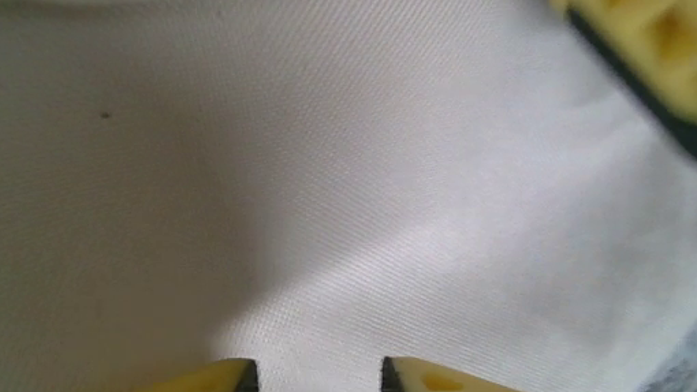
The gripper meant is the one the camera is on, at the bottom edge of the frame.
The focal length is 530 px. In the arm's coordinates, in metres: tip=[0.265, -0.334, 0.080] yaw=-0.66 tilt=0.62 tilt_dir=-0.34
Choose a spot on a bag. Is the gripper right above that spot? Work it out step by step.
Bag: at (280, 130)
Going straight down, the gripper lands at: (280, 346)
Error right in the picture ≈ 0.000 m
Error up in the picture ≈ 0.043 m
Picture right, in the arm's axes = (cos(yaw), sin(yaw)) = (cos(-0.66), sin(-0.66)) = (0.790, -0.613)
Picture up, in the arm's axes = (-sin(yaw), cos(yaw)) = (0.613, 0.790)
Move = error right · picture right + error up · picture up = 0.000 · (0.790, -0.613) + 0.043 · (0.613, 0.790) = (0.026, 0.034) m
New position = tip + move = (0.265, -0.334) + (0.026, 0.034) = (0.291, -0.300) m
Distance to move = √(0.026² + 0.034²) = 0.043 m
Lined up (within 0.02 m)? 0.043 ≥ 0.02, so no
